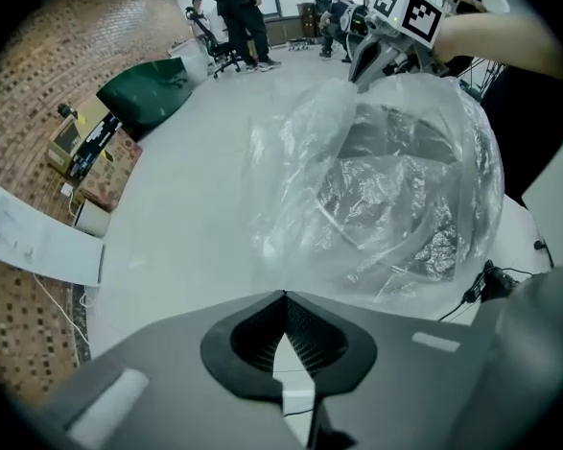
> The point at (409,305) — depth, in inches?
11.6 inches.
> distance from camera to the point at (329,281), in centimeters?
36.4 centimeters.
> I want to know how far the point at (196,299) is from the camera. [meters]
0.386 meters.
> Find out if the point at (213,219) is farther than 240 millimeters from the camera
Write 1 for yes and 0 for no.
1
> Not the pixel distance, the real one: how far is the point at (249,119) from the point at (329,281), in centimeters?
86.0 centimeters.
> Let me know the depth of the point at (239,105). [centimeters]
79.5 centimeters.
